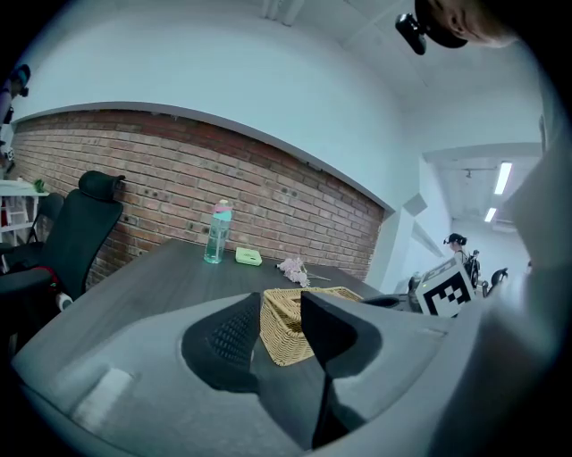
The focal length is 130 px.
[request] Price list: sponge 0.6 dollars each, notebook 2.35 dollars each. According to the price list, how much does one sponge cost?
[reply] One sponge costs 0.6 dollars.
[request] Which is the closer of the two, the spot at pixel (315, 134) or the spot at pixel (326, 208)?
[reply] The spot at pixel (315, 134)
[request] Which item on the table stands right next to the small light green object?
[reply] The bottle stands right next to the light green object.
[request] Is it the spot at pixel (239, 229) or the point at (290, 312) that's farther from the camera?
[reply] The spot at pixel (239, 229)
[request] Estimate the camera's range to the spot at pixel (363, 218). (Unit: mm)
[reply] 1115 millimeters
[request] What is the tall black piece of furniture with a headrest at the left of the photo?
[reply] An office chair
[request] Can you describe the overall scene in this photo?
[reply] A gripper hovers over a dark table that holds a woven basket, a bottle, a small green object and some pale flowers. Behind the table is a brick wall with a white wall above it, and a black office chair stands to the left. On the right, the room opens into a bright area with ceiling lights.
